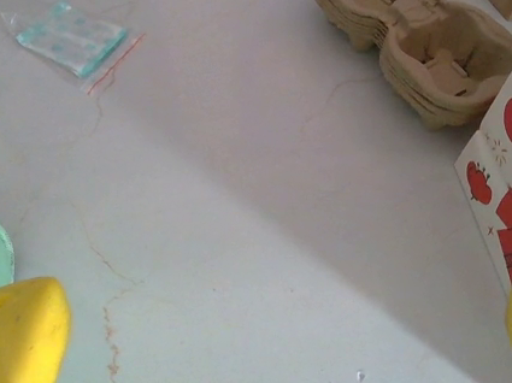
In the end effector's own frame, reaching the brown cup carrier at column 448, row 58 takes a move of 6.0 in right, 2.4 in down and 13.8 in forward.
